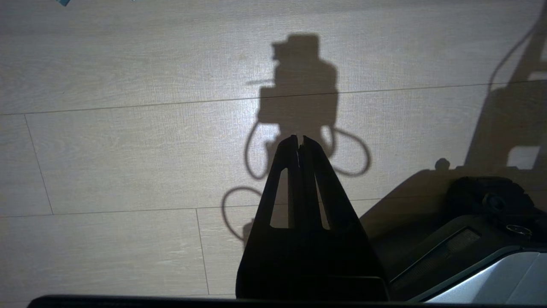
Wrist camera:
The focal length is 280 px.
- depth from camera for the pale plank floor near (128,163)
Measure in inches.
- The pale plank floor near (128,163) sits about 20.2 inches away.
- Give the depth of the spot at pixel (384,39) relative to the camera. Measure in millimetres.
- Around 450 millimetres.
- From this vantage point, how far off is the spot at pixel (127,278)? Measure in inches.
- That's 22.9 inches.
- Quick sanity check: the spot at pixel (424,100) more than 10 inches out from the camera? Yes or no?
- Yes
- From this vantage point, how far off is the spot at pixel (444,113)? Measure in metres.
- Close to 0.478 metres.
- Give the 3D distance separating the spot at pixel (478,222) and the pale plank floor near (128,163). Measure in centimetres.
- About 54.5 centimetres, straight-line.
